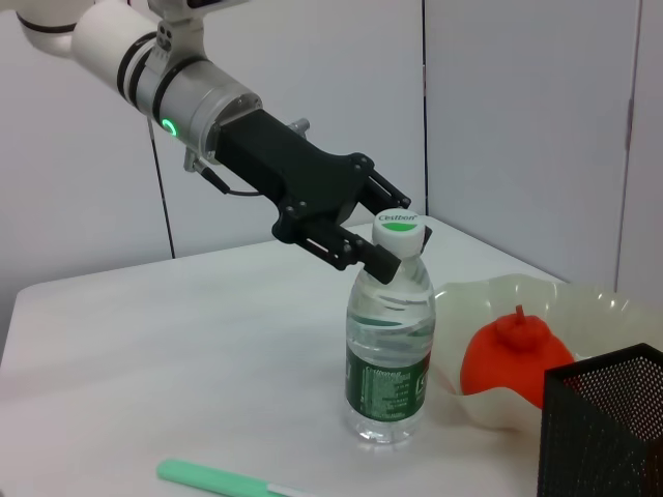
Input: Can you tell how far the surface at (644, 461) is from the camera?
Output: 28.3 cm
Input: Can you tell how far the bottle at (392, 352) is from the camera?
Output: 42.5 cm
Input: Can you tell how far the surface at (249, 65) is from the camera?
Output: 83.6 cm
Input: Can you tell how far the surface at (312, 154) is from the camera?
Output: 39.1 cm
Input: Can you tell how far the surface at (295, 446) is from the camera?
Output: 46.9 cm
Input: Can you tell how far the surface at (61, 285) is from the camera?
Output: 80.6 cm
